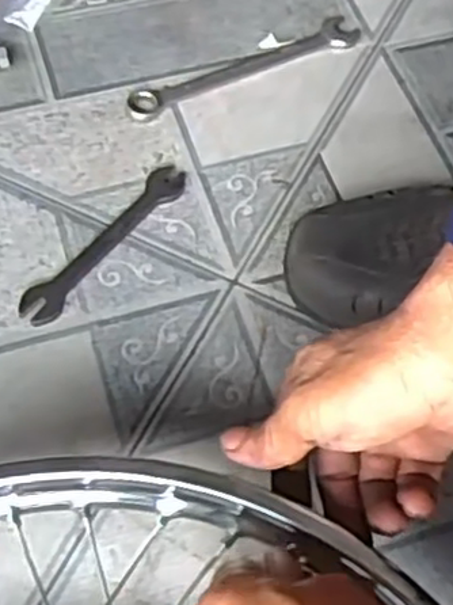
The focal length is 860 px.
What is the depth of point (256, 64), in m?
0.645
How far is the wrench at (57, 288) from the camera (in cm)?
56.3
